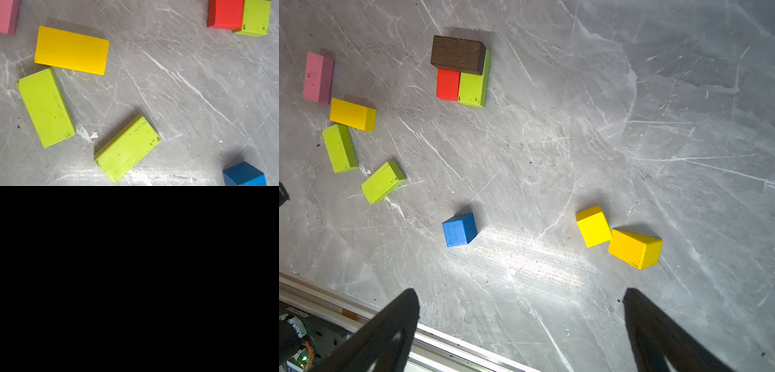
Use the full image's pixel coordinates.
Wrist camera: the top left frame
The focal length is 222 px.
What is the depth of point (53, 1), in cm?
20.3
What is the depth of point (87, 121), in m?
0.215
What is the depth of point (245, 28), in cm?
22.2
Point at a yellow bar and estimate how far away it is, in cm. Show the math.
Location: (71, 50)
Opposite edges: (37, 44), (107, 57)
Apparent size = sqrt((107 - 37)^2 + (57 - 44)^2) = 71 px
Physical size: about 6.0 cm
Depth = focal length * physical size / apparent size = 222 * 6.0 / 71 = 18.8 cm
